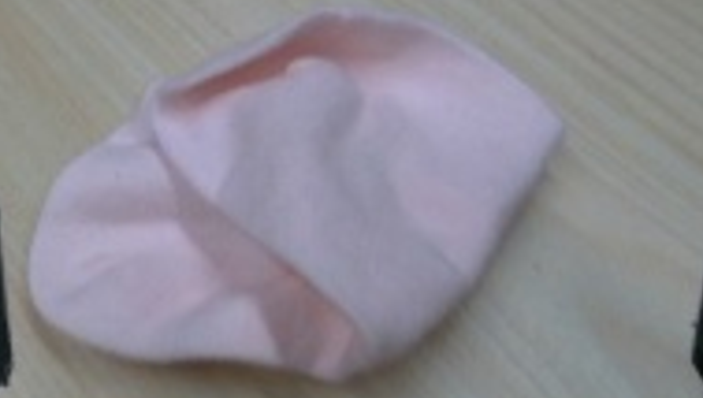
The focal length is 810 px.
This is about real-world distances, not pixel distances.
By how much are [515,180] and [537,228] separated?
16mm

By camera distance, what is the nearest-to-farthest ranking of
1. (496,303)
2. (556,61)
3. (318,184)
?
(318,184), (496,303), (556,61)

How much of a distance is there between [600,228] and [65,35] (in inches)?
5.60

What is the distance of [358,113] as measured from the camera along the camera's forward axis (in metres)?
0.18

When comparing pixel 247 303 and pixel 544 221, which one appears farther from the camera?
pixel 544 221

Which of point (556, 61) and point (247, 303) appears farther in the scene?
point (556, 61)

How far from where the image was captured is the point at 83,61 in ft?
0.67

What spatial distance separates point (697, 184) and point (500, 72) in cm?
5.4

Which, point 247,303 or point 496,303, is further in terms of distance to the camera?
point 496,303

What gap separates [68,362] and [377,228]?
71mm

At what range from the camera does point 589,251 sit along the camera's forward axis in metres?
0.19

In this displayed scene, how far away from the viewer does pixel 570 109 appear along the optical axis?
0.674ft

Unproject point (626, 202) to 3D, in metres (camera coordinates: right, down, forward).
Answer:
(0.063, 0.001, 0.193)

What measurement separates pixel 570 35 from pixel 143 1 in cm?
11.4

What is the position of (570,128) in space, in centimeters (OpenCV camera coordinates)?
(5.3, -1.7, 20.3)

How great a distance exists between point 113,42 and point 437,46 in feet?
0.28

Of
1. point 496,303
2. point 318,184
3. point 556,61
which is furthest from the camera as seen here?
point 556,61

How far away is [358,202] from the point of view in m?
0.16

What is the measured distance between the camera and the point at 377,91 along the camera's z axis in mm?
188

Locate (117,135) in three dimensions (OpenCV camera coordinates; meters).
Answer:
(-0.055, -0.015, 0.186)

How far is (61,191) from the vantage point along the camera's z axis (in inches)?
6.87

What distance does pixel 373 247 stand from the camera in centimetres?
15.5

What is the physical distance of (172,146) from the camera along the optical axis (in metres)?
0.17
